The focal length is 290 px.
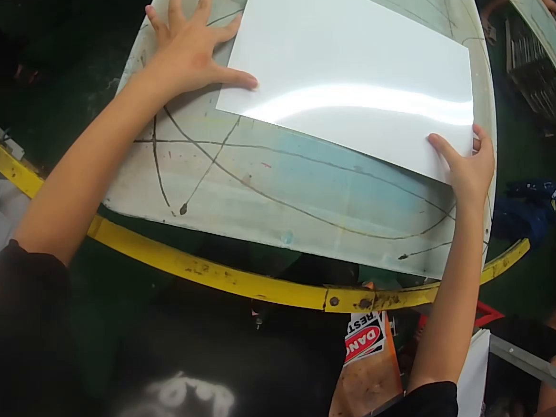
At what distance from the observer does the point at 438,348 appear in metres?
0.29

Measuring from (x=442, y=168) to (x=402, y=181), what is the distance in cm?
6.5

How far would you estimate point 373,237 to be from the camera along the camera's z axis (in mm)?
357

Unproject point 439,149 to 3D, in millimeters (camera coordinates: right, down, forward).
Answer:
(221, -81, 348)

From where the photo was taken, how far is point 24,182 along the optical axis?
373 millimetres

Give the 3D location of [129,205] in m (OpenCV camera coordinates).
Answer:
(-0.159, -0.005, 0.286)

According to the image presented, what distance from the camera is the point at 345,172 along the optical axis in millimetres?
345

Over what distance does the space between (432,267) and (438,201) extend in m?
0.10

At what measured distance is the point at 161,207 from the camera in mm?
295

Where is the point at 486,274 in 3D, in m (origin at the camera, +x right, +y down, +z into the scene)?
(0.548, 0.152, 0.599)

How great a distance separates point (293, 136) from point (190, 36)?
16.0 centimetres

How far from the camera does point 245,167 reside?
31.6cm

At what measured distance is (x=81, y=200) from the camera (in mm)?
222

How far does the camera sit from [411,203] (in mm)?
367

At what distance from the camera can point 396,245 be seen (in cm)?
36.6
